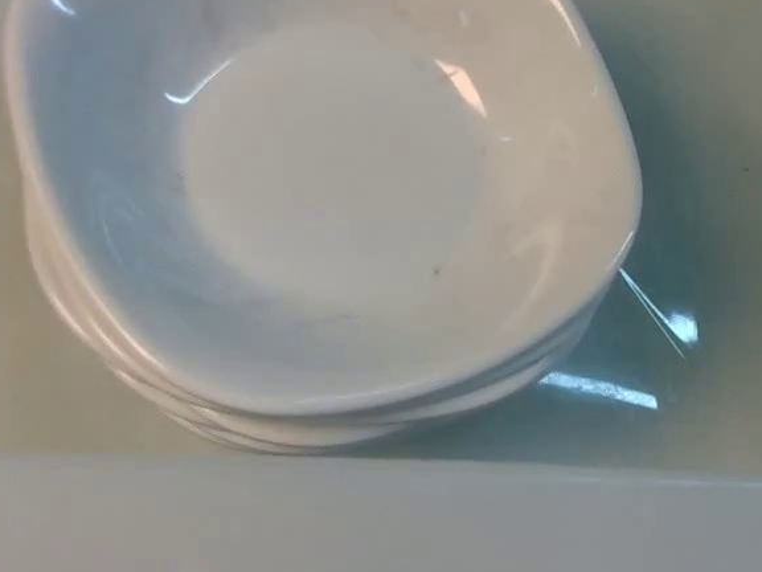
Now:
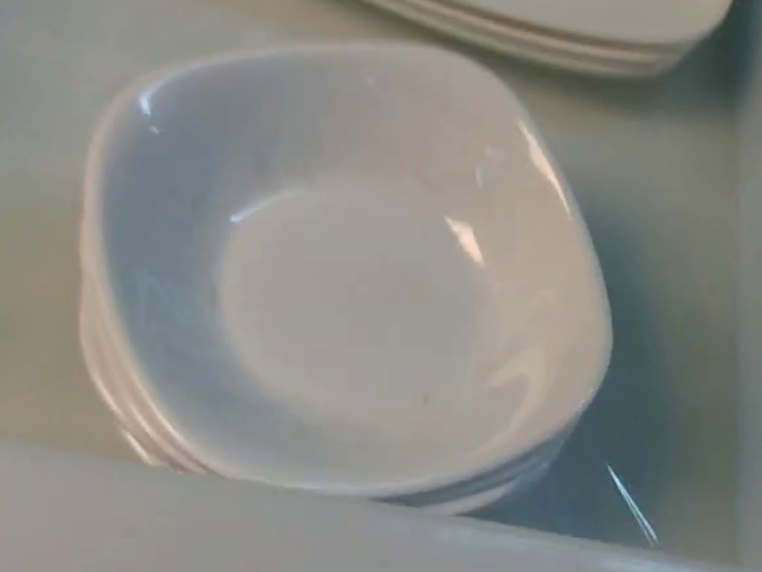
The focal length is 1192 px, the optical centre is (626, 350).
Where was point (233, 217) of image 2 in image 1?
[183, 95]
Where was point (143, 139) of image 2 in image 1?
[60, 17]
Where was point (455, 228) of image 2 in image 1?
[446, 69]
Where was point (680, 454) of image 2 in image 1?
[729, 292]
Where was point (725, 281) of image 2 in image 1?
out of view
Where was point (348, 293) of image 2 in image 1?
[332, 161]
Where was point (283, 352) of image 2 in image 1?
[267, 240]
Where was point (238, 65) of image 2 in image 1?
out of view
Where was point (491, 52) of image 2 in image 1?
out of view
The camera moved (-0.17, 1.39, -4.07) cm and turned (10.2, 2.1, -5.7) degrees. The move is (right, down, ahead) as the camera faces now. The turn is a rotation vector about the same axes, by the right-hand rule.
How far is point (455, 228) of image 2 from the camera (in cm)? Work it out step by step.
In image 1: (446, 69)
Lens distortion: small
Corrected for the turn = (446, 69) rotated by (-10.2, -2.1, 5.7) degrees = (424, 267)
Shift in y = 267 - 228 = 39 px
Pixels from centre = 267 - 350 = -83 px
Depth = (focal length * move down - pixels from centre * move ahead) / shift = (1192 * 1.39 - (-83) * (-4.07)) / 39 = (1656.88 - 337.81) / 39 = 1319.07 / 39 = 33.8 cm
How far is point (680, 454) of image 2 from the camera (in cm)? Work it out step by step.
In image 1: (729, 292)
Lens distortion: small
Corrected for the turn = (729, 292) rotated by (-10.2, -2.1, 5.7) degrees = (680, 513)
Shift in y = 513 - 454 = 59 px
Pixels from centre = 513 - 350 = 163 px
Depth = (focal length * move down - pixels from centre * move ahead) / shift = (1192 * 1.39 - 163 * (-4.07)) / 59 = (1656.88 - (-663.41)) / 59 = 2320.29 / 59 = 39.3 cm
